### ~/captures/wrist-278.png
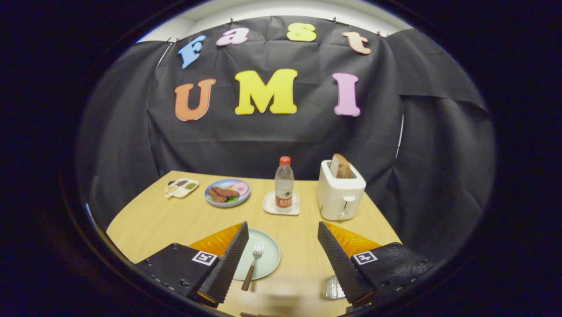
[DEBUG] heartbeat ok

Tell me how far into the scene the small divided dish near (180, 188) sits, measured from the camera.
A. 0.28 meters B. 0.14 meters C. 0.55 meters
C

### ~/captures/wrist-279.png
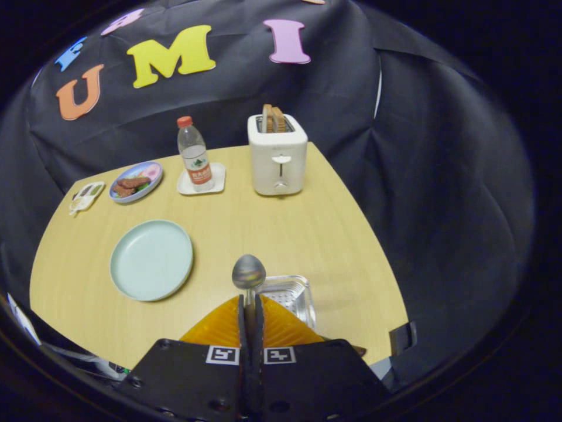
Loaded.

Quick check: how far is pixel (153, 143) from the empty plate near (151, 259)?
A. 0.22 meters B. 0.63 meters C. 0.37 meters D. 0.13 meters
B

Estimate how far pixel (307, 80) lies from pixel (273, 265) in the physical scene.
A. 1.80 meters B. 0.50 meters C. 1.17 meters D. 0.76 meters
D

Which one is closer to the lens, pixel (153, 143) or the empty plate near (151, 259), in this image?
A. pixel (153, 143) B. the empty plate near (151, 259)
B

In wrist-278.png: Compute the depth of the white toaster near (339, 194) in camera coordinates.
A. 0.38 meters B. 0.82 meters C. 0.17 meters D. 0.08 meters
A

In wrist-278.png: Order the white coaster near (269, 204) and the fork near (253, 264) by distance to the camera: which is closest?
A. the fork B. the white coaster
A

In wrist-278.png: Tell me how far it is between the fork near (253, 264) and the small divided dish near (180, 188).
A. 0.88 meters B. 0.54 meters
B

